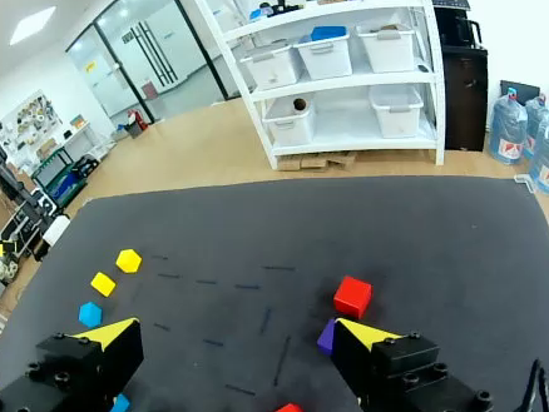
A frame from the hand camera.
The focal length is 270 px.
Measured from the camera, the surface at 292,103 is 160.3 cm away.
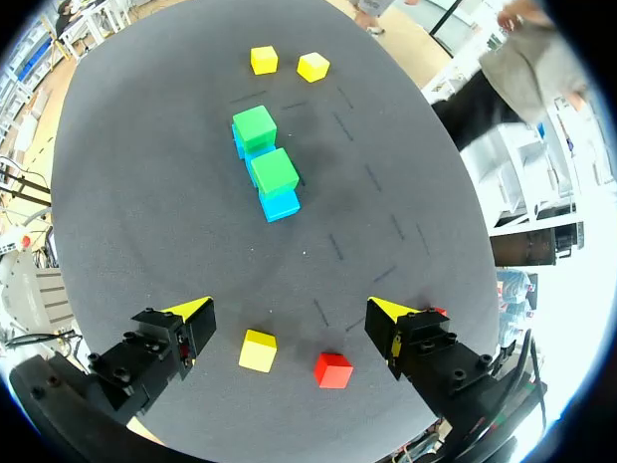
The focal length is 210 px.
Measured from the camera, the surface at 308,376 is 20.2 cm away.
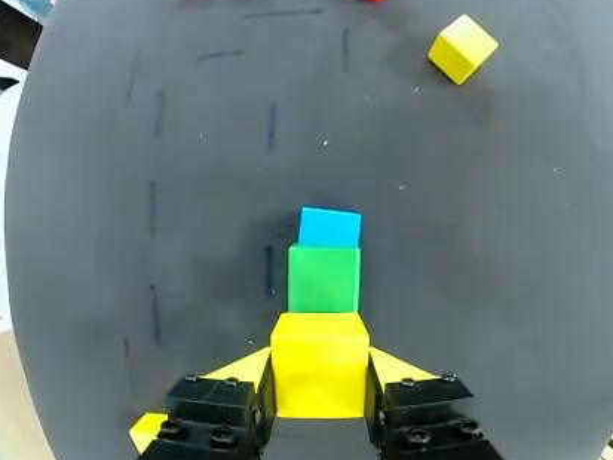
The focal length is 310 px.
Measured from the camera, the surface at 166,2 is 19.4 cm away.
